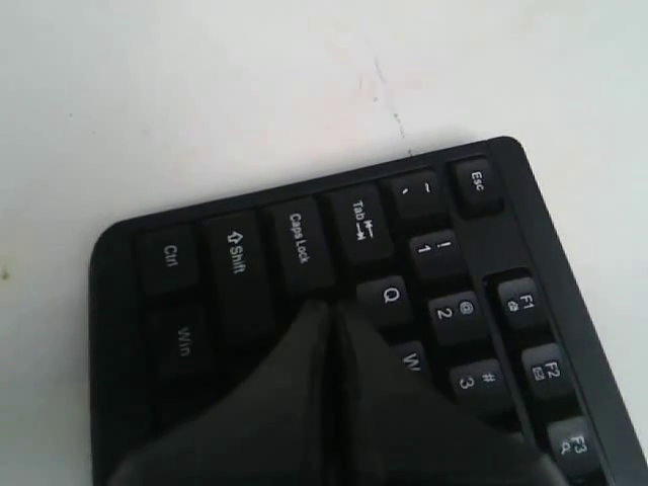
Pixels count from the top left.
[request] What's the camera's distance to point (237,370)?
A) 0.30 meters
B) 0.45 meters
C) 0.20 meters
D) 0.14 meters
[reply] D
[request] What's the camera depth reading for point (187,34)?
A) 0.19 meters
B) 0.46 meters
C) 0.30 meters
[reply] A
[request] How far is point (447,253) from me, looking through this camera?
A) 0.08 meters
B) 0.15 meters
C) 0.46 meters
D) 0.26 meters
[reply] B
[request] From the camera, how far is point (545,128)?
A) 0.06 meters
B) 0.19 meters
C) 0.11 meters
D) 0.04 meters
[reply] B
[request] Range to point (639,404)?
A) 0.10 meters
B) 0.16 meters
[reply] B
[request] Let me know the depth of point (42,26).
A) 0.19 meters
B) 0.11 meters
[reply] A
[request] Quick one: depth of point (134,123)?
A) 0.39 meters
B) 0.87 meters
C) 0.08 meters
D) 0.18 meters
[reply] D
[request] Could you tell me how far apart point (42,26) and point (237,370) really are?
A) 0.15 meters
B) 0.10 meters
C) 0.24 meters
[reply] A
